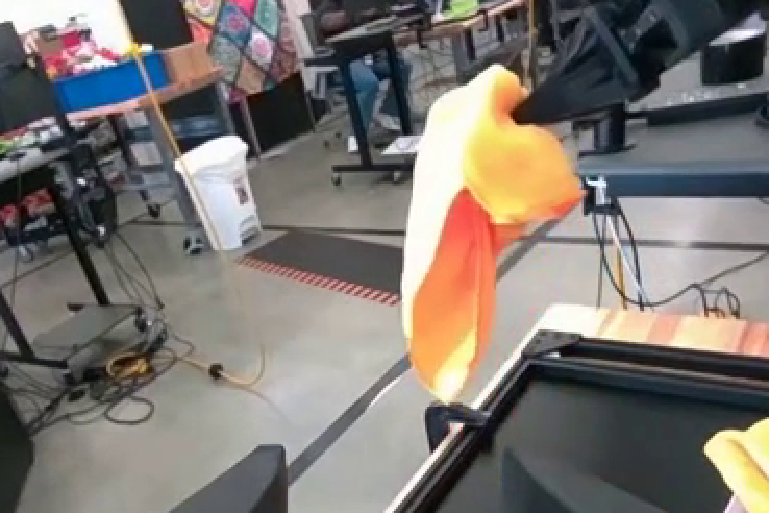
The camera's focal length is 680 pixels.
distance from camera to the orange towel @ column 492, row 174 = 420 mm
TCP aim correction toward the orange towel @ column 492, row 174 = 87 mm to the right, 18 mm up
